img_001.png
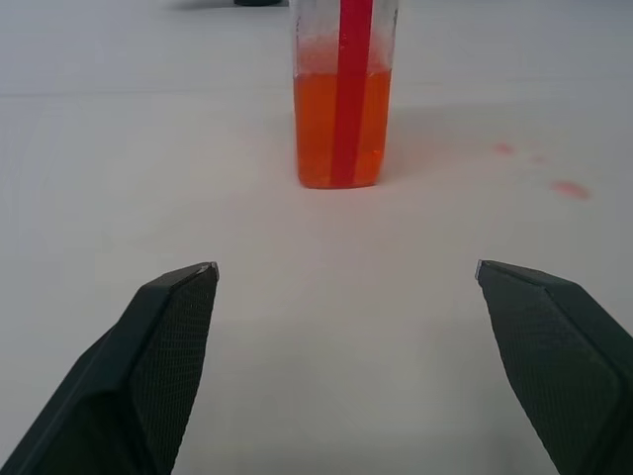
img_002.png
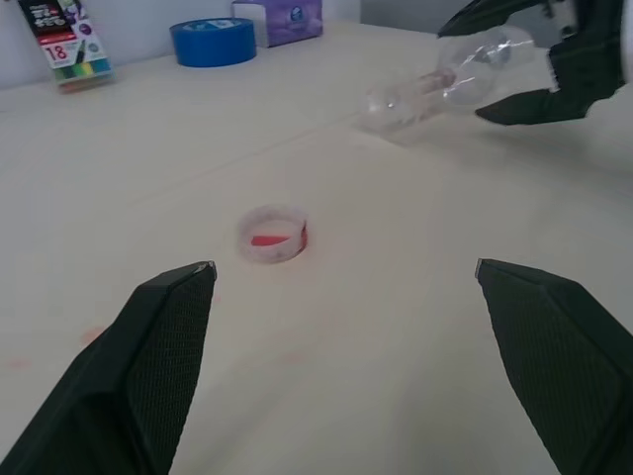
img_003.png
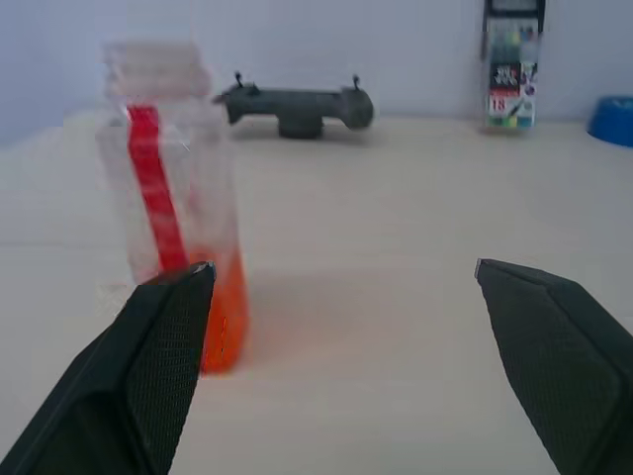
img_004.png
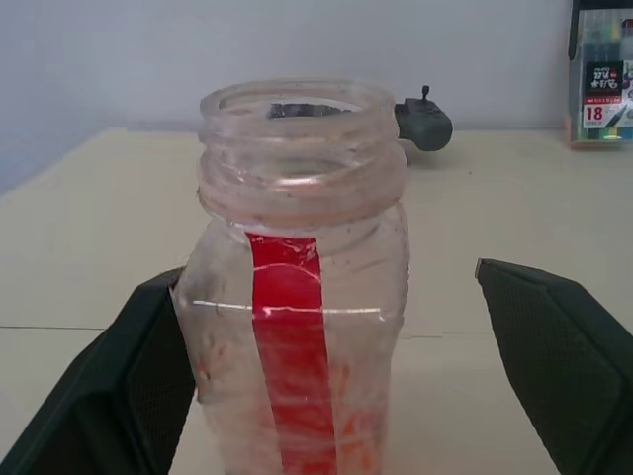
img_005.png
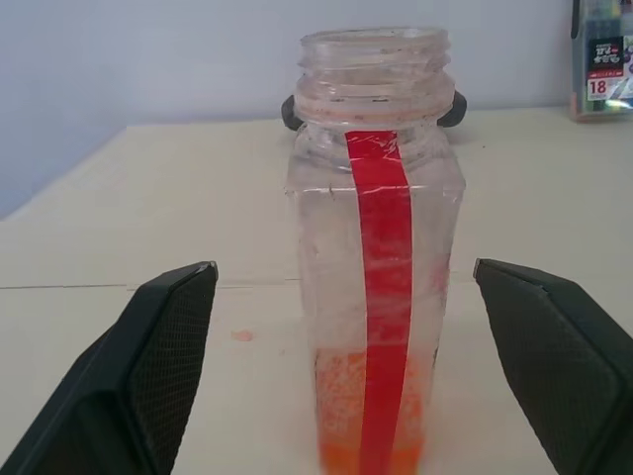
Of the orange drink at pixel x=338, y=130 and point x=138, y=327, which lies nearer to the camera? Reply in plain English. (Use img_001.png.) It's point x=138, y=327.
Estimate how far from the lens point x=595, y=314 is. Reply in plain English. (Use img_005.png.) It's roughly 2.6 inches from the lens.
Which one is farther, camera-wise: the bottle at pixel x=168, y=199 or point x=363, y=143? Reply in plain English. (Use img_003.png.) Farther: point x=363, y=143
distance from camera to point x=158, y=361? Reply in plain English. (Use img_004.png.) Approximately 2.7 inches.
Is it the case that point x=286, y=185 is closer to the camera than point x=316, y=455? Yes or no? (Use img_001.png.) No
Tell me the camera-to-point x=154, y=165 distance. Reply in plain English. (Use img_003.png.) It's 5.7 inches away.
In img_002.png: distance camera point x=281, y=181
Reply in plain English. The depth is 10.7 inches.
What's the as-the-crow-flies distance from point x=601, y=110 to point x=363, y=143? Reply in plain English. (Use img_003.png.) Best guess: 13.9 inches.
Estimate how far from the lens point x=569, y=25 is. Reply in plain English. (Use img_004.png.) It's roughly 18.8 inches from the lens.
